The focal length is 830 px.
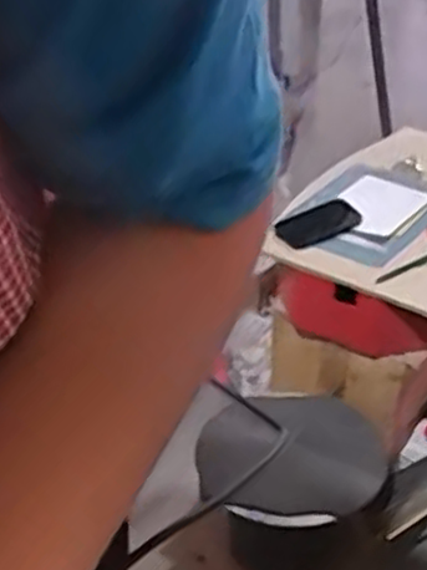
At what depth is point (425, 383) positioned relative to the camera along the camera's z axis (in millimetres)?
1542

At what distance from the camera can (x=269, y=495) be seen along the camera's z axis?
4.111 feet

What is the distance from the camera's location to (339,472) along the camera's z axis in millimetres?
1273

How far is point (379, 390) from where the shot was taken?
4.616ft

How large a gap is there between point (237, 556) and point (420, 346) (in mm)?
474

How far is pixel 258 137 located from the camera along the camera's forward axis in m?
0.322

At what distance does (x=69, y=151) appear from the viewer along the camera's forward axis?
0.298m

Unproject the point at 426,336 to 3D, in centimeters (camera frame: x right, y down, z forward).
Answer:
(34.3, 8.4, 133.5)

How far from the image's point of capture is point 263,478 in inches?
49.92

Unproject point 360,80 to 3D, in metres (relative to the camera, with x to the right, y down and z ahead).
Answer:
(0.348, -0.469, 2.066)

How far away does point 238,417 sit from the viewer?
1.258 meters

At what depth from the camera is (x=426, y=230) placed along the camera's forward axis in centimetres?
145.6

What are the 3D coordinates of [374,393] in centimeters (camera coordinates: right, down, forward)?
(27.7, 18.7, 141.4)
